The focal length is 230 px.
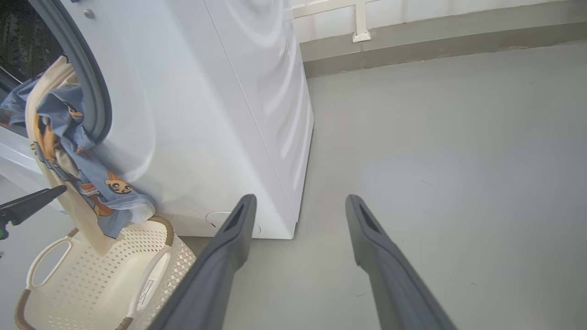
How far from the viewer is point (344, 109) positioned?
0.694 m

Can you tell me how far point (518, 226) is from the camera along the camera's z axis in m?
0.350

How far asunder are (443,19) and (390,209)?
33.46 inches

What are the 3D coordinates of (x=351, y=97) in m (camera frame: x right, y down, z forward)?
(0.187, -0.226, 0.736)

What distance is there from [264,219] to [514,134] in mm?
568

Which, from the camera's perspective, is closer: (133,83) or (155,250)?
(133,83)

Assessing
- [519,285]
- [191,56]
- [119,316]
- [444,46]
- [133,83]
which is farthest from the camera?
[444,46]

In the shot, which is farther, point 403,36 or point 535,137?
point 403,36

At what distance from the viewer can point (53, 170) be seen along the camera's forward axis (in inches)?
12.03

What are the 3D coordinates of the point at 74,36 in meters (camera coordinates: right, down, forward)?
(-0.222, -0.131, 0.210)

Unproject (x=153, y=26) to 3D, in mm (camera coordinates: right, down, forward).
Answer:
(-116, -115, 177)

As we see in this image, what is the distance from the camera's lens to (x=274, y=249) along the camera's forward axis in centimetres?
43.8

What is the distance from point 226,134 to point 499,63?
88.3 centimetres

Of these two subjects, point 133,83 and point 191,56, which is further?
point 133,83

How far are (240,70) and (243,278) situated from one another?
0.359 metres

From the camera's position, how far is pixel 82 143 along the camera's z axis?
0.994 feet

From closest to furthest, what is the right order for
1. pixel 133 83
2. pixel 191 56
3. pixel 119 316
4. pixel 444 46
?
pixel 191 56 < pixel 133 83 < pixel 119 316 < pixel 444 46

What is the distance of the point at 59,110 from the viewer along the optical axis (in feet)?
0.927

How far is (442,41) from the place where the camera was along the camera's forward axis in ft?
2.383

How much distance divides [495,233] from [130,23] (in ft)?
1.798

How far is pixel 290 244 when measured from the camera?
437mm

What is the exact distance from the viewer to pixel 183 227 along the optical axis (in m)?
0.462

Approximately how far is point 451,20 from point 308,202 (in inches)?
35.08
